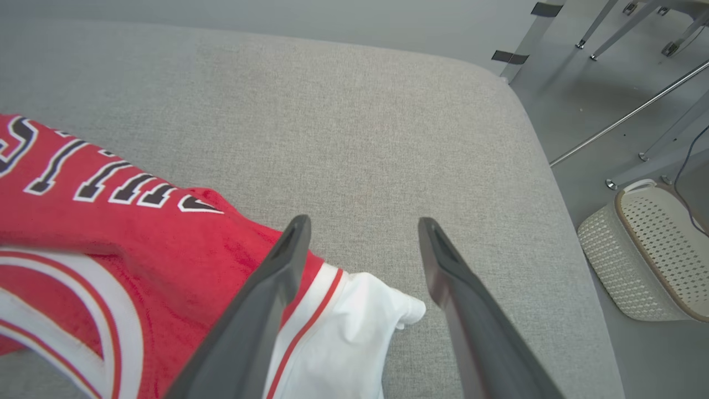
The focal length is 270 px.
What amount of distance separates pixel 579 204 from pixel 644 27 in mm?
1521

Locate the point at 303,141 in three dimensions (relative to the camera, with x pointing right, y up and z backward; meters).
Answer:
(-0.048, 0.055, -0.256)

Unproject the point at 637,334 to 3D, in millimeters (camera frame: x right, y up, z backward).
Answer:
(634, -303, -572)

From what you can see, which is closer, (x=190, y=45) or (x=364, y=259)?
(x=364, y=259)

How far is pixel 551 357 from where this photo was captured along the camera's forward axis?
7.90 inches

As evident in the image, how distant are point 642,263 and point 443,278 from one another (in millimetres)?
690

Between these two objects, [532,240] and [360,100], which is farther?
[360,100]

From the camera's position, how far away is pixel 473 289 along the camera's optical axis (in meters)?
0.076

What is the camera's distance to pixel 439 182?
25.9 cm

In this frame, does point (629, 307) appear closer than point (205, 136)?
No

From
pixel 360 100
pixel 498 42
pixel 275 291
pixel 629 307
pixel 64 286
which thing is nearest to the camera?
pixel 275 291

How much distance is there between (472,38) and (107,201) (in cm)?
58.9

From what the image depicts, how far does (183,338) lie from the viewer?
0.157 m

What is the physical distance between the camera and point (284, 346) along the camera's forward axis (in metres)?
0.165

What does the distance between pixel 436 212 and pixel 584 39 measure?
1.569 m

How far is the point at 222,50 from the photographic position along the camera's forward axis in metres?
0.315

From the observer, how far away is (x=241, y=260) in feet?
0.520

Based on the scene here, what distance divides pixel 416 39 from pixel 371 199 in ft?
1.392

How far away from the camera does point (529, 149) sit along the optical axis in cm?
31.4

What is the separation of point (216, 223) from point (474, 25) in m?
0.547

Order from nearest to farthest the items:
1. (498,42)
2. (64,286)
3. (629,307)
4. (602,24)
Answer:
(64,286) → (498,42) → (629,307) → (602,24)

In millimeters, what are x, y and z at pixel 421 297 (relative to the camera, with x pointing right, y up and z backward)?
(51, -75, -205)

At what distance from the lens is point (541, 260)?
0.783 ft
